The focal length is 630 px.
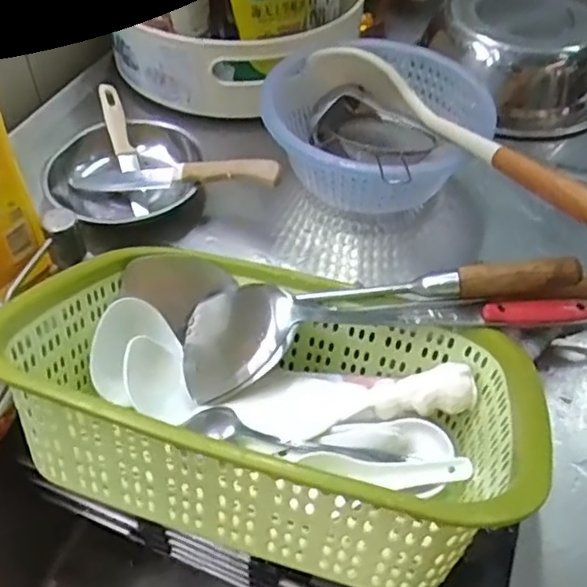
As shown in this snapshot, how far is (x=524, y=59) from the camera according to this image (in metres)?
0.673

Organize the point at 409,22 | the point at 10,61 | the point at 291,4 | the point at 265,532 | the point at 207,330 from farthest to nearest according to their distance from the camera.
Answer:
the point at 409,22 → the point at 10,61 → the point at 291,4 → the point at 207,330 → the point at 265,532

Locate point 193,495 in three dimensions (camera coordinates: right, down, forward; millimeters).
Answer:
(-55, 112, 349)

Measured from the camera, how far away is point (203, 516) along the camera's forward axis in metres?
0.353

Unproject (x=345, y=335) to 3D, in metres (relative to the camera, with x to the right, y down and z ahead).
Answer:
(0.043, 0.035, 0.518)

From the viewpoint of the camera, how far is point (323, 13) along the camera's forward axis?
657 millimetres

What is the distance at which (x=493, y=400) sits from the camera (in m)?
0.441

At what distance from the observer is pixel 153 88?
68.3 cm

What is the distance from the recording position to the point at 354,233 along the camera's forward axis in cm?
58.6

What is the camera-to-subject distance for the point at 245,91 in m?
0.652

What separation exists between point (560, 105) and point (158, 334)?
0.542m

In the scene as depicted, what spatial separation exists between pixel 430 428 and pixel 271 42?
1.339 feet

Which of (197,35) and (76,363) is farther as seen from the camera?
(197,35)

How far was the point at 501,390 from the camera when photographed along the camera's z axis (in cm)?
43.8

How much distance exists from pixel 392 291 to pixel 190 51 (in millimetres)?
333

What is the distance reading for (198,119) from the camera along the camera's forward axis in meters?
0.704

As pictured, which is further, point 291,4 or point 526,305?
point 291,4

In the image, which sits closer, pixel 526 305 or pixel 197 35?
pixel 526 305

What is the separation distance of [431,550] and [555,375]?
223mm

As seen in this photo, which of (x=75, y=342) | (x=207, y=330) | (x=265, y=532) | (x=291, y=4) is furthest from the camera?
(x=291, y=4)

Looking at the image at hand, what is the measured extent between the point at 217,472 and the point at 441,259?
329mm

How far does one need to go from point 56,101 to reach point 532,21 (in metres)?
0.556

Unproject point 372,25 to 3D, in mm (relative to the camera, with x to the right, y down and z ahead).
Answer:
(108, -365, 855)
